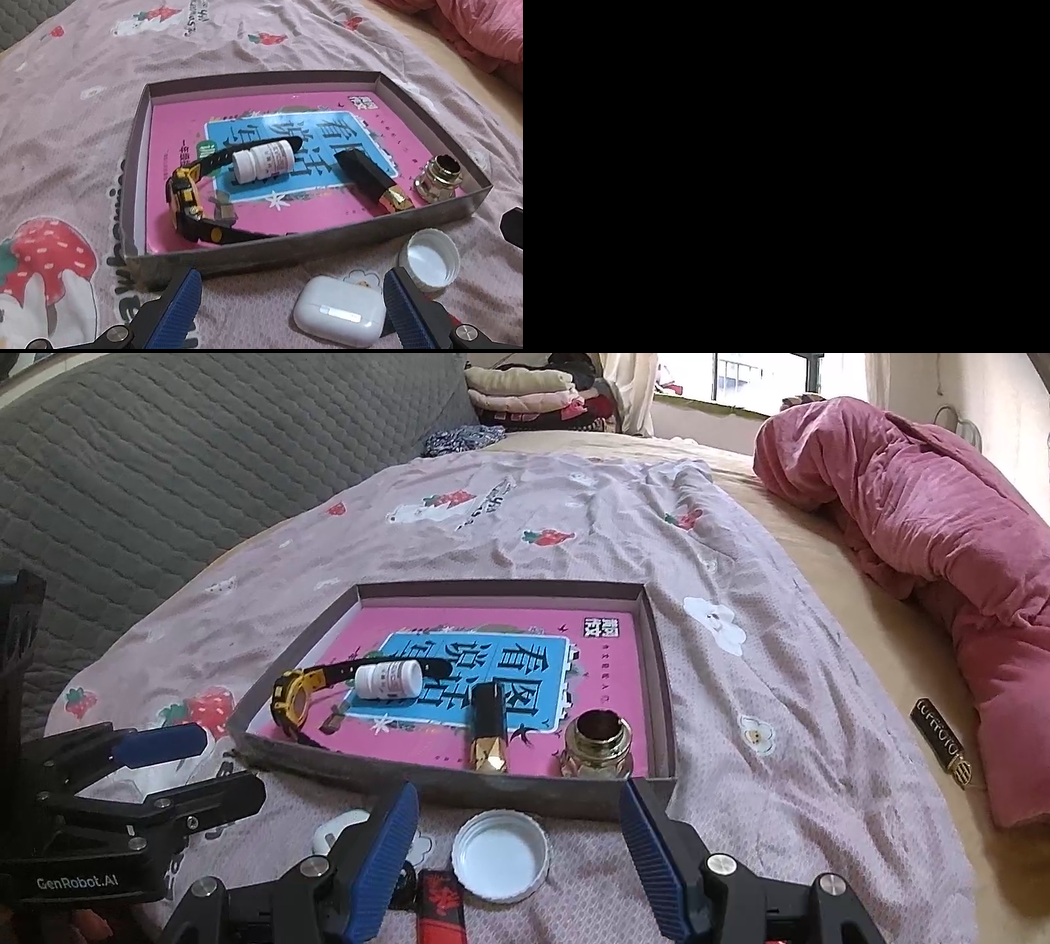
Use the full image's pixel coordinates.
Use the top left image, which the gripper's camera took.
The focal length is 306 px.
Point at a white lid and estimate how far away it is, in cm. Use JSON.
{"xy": [429, 258], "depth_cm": 22.7}
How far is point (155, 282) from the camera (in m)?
0.177
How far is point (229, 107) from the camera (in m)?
0.329
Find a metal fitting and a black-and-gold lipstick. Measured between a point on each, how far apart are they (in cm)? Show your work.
Metal fitting: pixel (441, 177), depth: about 24.4 cm
Black-and-gold lipstick: pixel (372, 177), depth: about 24.3 cm
Difference across the image: about 6.4 cm
Depth difference = 24.4 - 24.3 = 0.1 cm
Distance = sqrt(difference across the image^2 + depth difference^2) = sqrt(6.4^2 + 0.1^2) = 6.4 cm
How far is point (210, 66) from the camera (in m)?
0.398
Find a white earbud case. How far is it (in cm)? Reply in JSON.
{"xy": [340, 311], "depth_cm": 18.1}
